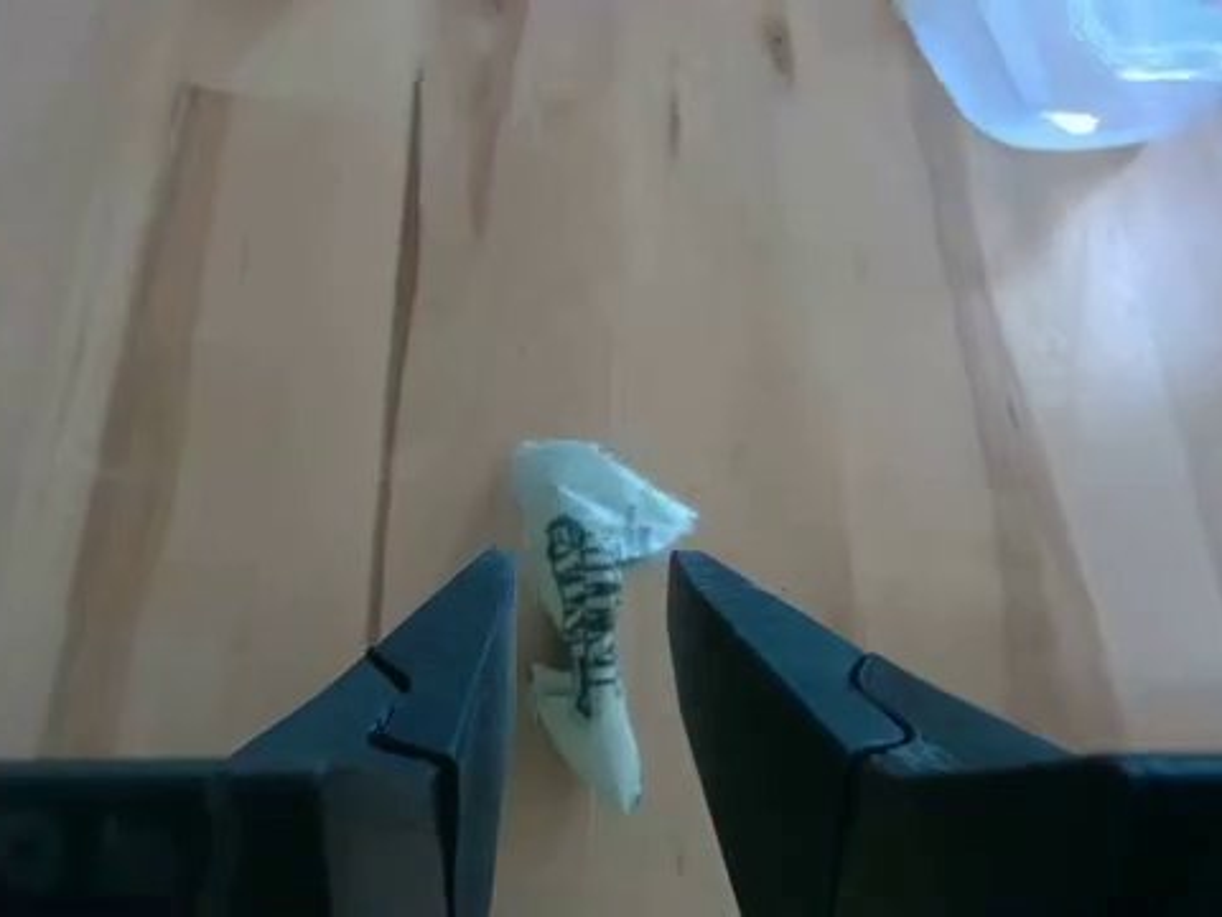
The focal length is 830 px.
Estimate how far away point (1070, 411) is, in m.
0.179
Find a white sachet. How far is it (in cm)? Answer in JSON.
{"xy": [602, 520], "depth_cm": 13.0}
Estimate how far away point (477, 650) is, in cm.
7.5
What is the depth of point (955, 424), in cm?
17.0
